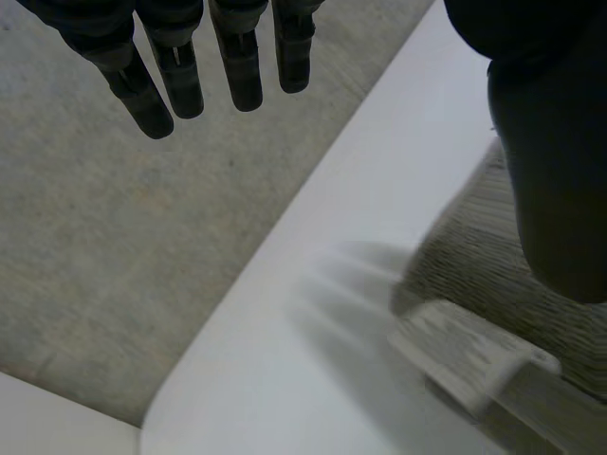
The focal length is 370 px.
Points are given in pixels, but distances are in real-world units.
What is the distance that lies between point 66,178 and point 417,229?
40.1cm

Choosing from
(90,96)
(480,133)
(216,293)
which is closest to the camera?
(480,133)

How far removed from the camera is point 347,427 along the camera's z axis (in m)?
0.231

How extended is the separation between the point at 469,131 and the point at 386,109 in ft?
0.600

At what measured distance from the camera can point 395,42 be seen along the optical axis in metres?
0.577

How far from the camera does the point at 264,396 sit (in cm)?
31.3

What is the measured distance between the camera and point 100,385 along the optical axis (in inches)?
18.78

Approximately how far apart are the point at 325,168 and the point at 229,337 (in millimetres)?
255

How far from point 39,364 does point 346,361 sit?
1.326ft

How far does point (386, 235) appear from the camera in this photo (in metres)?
0.314

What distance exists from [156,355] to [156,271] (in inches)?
4.57

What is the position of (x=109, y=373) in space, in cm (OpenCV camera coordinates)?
(-25.3, 18.6, 48.0)

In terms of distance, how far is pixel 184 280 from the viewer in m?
0.501

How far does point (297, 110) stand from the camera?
53.0cm

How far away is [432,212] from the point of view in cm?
28.5

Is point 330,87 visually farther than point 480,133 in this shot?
Yes

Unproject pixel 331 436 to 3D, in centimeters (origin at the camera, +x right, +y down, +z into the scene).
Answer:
(1.7, 13.1, 23.6)

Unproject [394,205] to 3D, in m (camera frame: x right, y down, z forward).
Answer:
(0.080, -0.023, 0.333)

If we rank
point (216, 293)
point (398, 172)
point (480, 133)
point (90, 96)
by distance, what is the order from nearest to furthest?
point (480, 133) < point (398, 172) < point (90, 96) < point (216, 293)

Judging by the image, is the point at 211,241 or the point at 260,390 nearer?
the point at 260,390

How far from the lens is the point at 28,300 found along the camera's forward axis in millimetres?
437

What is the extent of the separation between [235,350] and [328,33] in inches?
17.66

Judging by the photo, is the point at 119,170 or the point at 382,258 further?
the point at 119,170
